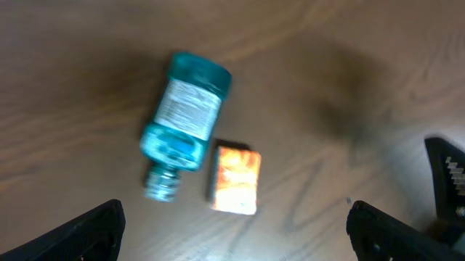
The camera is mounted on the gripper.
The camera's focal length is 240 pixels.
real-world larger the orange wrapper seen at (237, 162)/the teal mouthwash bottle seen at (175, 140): the teal mouthwash bottle
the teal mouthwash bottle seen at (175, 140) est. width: 6 cm
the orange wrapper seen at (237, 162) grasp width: 5 cm
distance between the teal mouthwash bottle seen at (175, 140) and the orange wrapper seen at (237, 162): 8 cm
